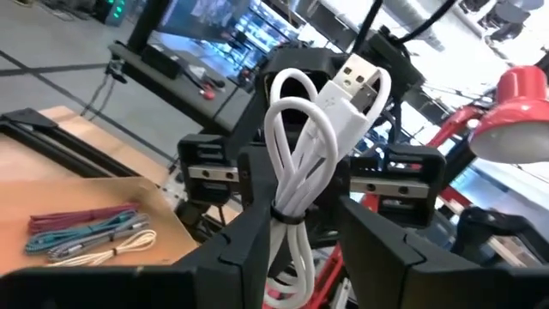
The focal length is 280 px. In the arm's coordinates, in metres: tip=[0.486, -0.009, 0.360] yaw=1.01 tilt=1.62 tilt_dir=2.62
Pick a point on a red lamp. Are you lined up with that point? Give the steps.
Red lamp: at (509, 136)
Going straight down, the gripper lands at: (302, 206)
Gap right in the image ≈ 0.267 m
Gap up in the image ≈ 0.265 m
Image right, in the arm's axes = (cos(yaw), sin(yaw)) = (cos(1.01), sin(1.01)) = (0.532, 0.847)
Image up, in the arm's axes = (-sin(yaw), cos(yaw)) = (-0.847, 0.532)
Move = gap right × image right + gap up × image up = 0.267 × (0.532, 0.847) + 0.265 × (-0.847, 0.532) = (-0.082, 0.367) m
Target = tip + move = (0.486, -0.009) + (-0.082, 0.367) = (0.404, 0.358) m
Length of the move = √((-0.082)² + 0.367²) = 0.376 m
Lined up (within 0.02 m)? 0.376 ≥ 0.02, so no
